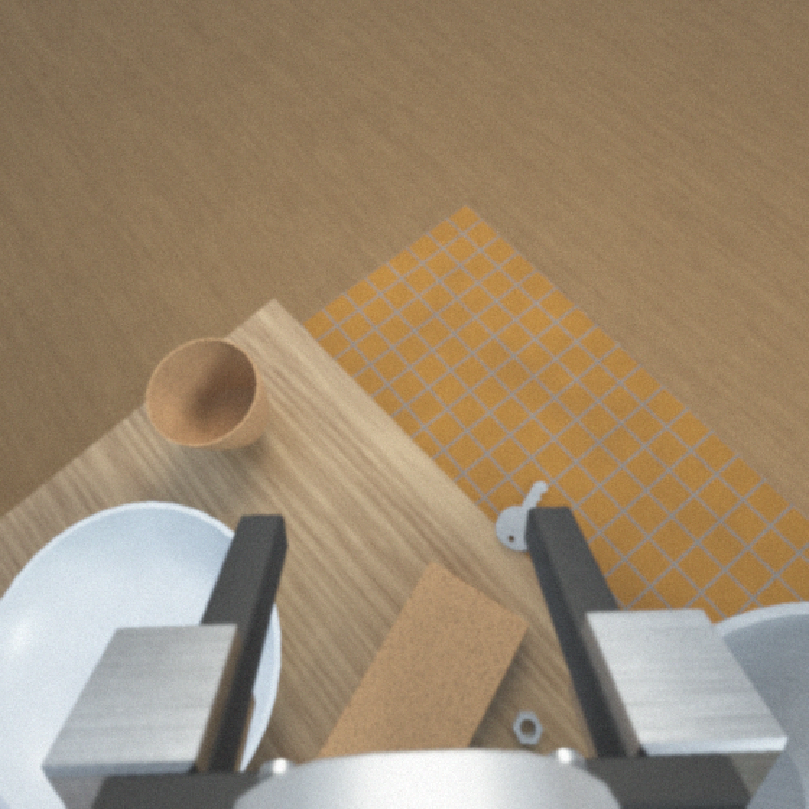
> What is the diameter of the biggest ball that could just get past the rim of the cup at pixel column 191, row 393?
6.1 centimeters
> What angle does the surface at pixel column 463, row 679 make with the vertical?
90°
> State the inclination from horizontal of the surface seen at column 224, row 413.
0°
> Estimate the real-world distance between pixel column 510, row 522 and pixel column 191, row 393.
20.7 centimeters
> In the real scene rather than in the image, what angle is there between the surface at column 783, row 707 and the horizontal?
50°
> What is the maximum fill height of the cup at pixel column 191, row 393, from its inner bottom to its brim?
4.8 centimeters
